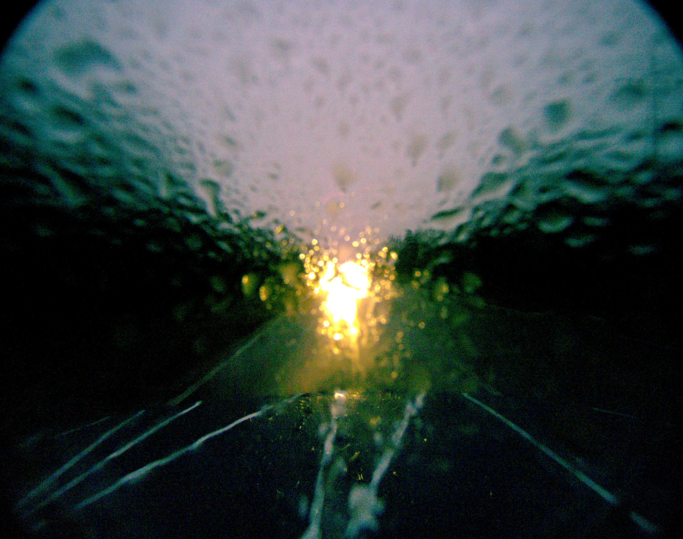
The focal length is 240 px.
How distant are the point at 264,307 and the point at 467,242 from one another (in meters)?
16.7

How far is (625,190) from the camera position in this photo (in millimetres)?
9205

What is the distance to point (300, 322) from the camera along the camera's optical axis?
25.8 feet

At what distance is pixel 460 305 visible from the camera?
34.1 ft

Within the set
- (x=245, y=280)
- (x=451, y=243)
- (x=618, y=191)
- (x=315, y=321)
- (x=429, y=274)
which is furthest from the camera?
(x=429, y=274)

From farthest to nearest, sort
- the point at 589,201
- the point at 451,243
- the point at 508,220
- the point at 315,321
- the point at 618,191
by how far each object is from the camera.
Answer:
the point at 451,243 → the point at 508,220 → the point at 589,201 → the point at 618,191 → the point at 315,321

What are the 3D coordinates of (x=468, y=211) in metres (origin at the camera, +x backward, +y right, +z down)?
(-19.32, 10.13, -4.84)

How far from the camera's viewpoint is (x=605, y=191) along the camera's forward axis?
384 inches

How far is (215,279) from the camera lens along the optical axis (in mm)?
15794

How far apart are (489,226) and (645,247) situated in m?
11.2

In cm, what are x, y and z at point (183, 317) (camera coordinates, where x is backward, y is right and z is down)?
(-1015, -675, 191)

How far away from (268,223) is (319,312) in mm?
39970

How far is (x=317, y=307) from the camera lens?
35.6 feet

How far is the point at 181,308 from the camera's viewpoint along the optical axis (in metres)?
10.4

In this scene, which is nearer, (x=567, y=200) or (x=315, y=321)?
(x=315, y=321)

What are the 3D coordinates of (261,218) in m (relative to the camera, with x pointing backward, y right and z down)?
(-65.43, -22.20, -14.55)

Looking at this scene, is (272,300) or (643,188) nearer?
(643,188)

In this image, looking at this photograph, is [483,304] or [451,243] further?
[451,243]

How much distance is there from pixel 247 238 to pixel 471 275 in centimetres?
2810

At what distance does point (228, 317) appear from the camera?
1006cm

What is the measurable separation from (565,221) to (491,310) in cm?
850

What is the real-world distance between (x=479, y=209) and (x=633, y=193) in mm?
10481

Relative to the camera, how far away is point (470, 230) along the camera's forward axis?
2211 centimetres
